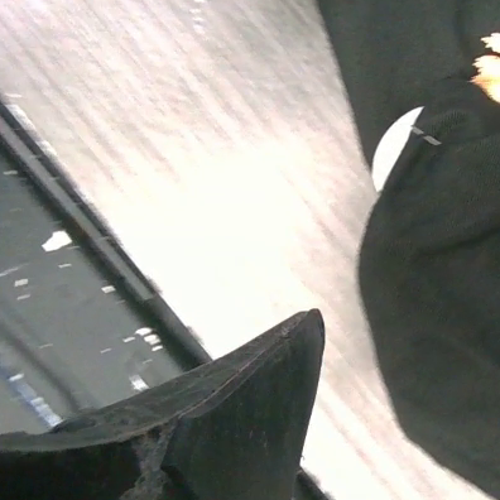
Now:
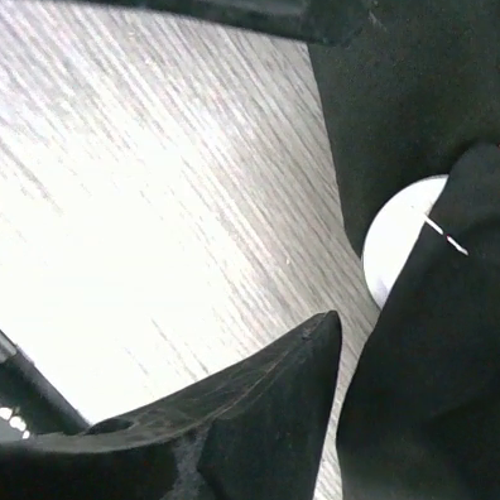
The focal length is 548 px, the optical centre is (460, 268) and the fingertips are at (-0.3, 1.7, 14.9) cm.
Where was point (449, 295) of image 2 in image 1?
[426, 170]
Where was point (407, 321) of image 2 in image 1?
[398, 192]
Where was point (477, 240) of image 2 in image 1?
[448, 132]
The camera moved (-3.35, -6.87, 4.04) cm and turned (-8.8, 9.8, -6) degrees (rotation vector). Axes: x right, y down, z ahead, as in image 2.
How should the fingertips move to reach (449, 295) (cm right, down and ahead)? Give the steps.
Match in image 1: (426, 170)
Lens distortion: small
Corrected for the turn = (426, 170) rotated by (8.8, -9.8, 6) degrees = (342, 68)
Disparity in y = 68 - 295 = -227 px
Pixels from centre = 68 - 268 = -200 px
Depth = (focal length * move down - pixels from centre * move ahead) / disparity = (548 * (-6.87) - (-200) * 4.04) / (-227) = (-3764.76 - (-808)) / (-227) = -2956.76 / (-227) = 13.0 cm
Right of the camera = (x - centre x) * depth / focal length = (449 - 460) * 13.0 / 548 = -0.3 cm
Down from the camera = (y - centre y) * depth / focal length = (295 - 268) * 13.0 / 548 = 0.6 cm
Offset = (right, down, depth) - fingertips = (-0.3, 0.6, 13.0) - (-0.3, 1.7, 14.9) = (0.0, -1.1, -1.9) cm
Between the fingers? no
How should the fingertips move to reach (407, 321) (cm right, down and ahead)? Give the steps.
Match in image 1: (398, 192)
Lens distortion: small
Corrected for the turn = (398, 192) rotated by (8.8, -9.8, 6) degrees = (310, 88)
Disparity in y = 88 - 321 = -233 px
Pixels from centre = 88 - 268 = -180 px
Depth = (focal length * move down - pixels from centre * move ahead) / disparity = (548 * (-6.87) - (-180) * 4.04) / (-233) = (-3764.76 - (-727.2)) / (-233) = -3037.56 / (-233) = 13.0 cm
Right of the camera = (x - centre x) * depth / focal length = (407 - 460) * 13.0 / 548 = -1.3 cm
Down from the camera = (y - centre y) * depth / focal length = (321 - 268) * 13.0 / 548 = 1.3 cm
Offset = (right, down, depth) - fingertips = (-1.3, 1.3, 13.0) - (-0.3, 1.7, 14.9) = (-1.0, -0.4, -1.9) cm
Between the fingers? maybe
